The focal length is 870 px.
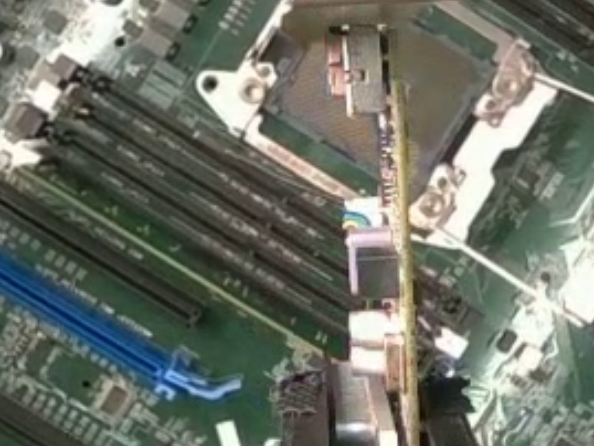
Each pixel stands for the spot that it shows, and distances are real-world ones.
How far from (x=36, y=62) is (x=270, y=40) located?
0.251 feet

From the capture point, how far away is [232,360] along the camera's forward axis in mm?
294

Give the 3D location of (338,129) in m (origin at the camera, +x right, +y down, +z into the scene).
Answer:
(0.014, -0.031, 0.283)

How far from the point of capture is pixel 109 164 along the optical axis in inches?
11.14

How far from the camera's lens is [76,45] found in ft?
0.924

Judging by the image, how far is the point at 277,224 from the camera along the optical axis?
0.935ft

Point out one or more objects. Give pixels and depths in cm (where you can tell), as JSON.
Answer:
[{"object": "graphics card", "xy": [396, 241]}, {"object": "processor socket", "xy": [473, 85], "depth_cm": 28.1}]

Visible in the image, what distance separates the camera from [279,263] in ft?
0.941

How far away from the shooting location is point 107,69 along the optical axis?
0.282 metres

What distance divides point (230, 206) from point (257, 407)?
6.8 cm

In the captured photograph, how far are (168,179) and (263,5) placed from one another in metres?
0.065

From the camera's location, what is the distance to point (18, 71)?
283 mm

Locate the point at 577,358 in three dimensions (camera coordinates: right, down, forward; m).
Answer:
(0.095, 0.045, 0.294)

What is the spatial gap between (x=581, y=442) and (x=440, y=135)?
0.378 feet

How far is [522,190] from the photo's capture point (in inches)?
11.27
